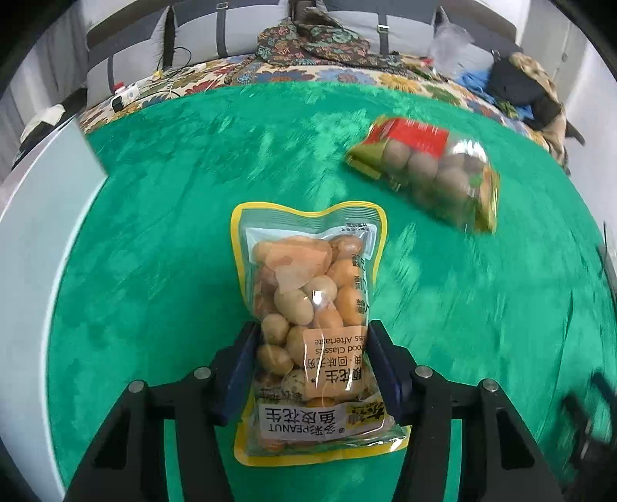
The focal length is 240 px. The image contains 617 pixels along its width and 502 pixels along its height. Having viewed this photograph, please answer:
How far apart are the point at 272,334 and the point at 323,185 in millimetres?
125

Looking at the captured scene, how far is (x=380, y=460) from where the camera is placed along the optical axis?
92 millimetres

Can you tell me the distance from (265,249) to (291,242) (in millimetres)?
14

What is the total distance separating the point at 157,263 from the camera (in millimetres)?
144

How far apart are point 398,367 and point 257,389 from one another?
0.060 m

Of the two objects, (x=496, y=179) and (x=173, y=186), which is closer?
(x=496, y=179)

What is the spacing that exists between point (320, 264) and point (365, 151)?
0.106 meters

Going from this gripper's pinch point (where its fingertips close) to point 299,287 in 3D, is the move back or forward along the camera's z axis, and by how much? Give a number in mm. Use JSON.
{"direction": "back", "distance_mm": 26}

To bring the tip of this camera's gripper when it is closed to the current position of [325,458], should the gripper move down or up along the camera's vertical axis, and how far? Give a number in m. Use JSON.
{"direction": "down", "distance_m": 0.056}

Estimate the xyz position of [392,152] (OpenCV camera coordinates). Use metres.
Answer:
(0.057, -0.080, 0.148)

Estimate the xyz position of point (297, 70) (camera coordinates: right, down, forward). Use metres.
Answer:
(-0.041, -0.559, 0.512)

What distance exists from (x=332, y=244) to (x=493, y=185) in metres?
0.145

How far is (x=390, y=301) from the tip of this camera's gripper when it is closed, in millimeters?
50

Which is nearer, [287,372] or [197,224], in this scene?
[287,372]

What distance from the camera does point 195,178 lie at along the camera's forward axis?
0.184 meters

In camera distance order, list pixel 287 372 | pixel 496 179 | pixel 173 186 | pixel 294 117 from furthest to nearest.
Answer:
pixel 294 117
pixel 173 186
pixel 496 179
pixel 287 372

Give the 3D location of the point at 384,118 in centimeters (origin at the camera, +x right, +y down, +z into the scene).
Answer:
(6.4, -13.0, 17.5)

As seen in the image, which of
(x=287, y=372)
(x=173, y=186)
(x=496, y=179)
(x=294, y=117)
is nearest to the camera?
(x=287, y=372)

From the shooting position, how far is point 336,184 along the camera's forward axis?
18.1 cm

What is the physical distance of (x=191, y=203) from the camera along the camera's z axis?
0.169 meters

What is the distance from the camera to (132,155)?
0.212 metres

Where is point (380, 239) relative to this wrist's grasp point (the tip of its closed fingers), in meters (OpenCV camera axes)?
(0.040, -0.049, 0.002)

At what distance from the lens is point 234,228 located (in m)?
0.130

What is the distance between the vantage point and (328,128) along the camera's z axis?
0.222 meters

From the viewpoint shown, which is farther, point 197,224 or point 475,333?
point 197,224

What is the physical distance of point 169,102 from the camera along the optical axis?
0.282 m
